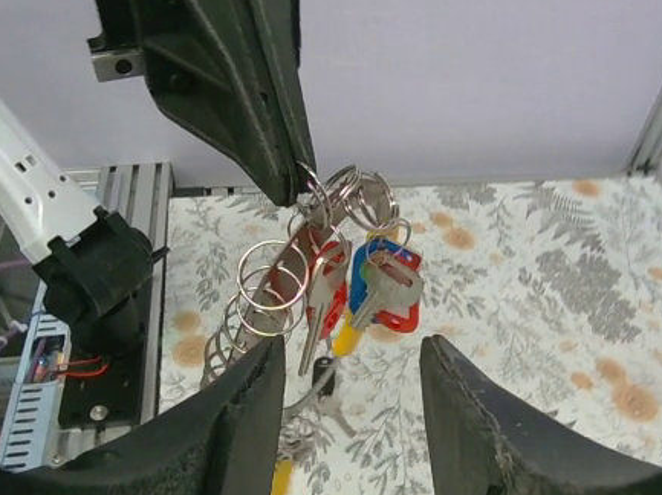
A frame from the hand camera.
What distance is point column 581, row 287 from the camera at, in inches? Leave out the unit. 27.6
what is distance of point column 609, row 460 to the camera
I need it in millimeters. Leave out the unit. 70
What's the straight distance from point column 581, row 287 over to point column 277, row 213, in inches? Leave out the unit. 15.2
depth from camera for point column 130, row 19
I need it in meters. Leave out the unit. 0.218
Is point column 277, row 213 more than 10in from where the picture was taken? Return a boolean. True
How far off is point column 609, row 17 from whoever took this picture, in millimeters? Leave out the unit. 775
